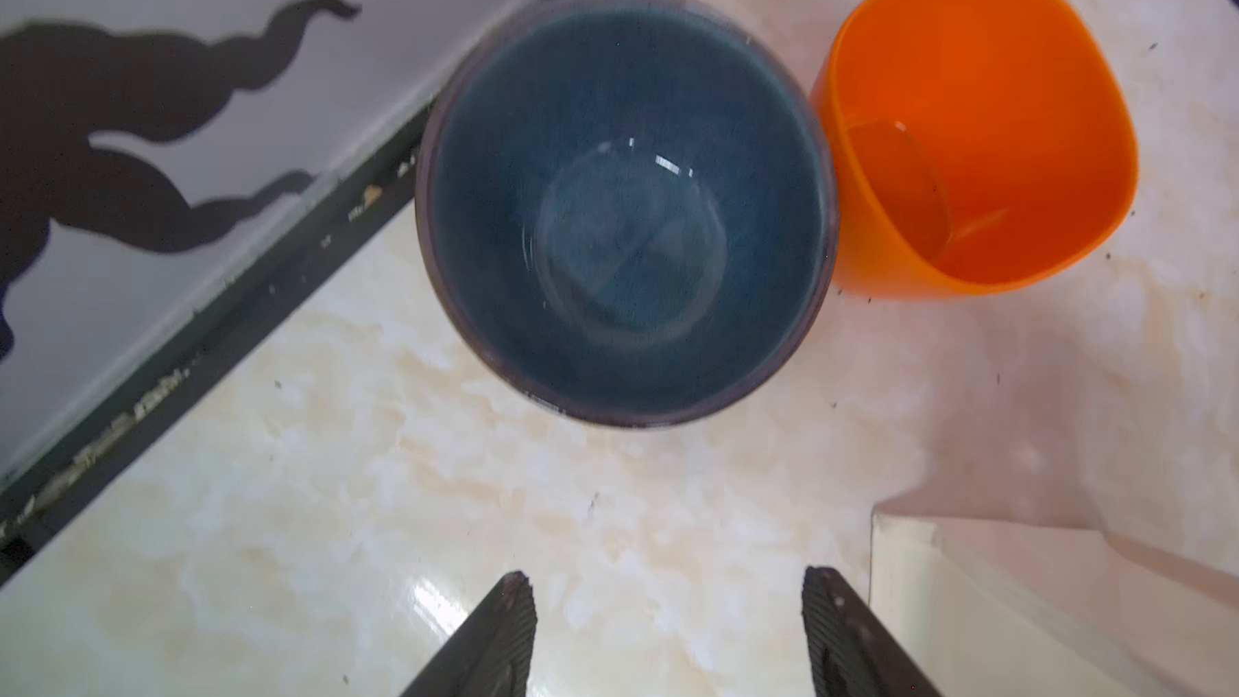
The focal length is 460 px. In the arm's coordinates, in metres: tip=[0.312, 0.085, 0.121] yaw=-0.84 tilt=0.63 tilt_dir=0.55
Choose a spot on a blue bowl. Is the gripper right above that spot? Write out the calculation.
Blue bowl: pixel (628, 180)
Where the gripper would land: (630, 504)
Gap right in the picture: about -0.002 m
Gap up in the picture: about 0.135 m
Picture right, in the arm's axes = (cos(yaw), sin(yaw)) = (cos(-0.84), sin(-0.84)) = (0.667, -0.745)
Picture up, in the arm's axes = (-sin(yaw), cos(yaw)) = (0.745, 0.667)
Move = gap right * picture right + gap up * picture up = -0.002 * (0.667, -0.745) + 0.135 * (0.745, 0.667) = (0.099, 0.092) m
Target = tip + move = (0.312, 0.085) + (0.099, 0.092) = (0.411, 0.177) m
Distance to move = sqrt(0.099^2 + 0.092^2) = 0.135 m
Lined up (within 0.02 m)? 0.135 >= 0.02, so no
